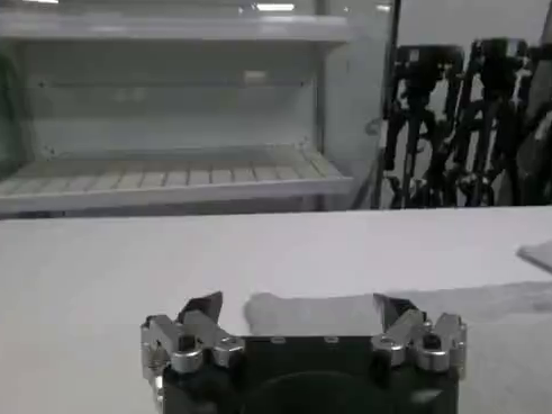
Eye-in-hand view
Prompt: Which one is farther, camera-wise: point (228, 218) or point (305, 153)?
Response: point (305, 153)

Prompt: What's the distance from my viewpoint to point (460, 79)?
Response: 0.932 m

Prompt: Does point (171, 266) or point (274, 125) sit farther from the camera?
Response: point (274, 125)

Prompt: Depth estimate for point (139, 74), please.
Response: 1.134 m

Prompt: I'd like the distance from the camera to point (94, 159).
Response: 1.119 m

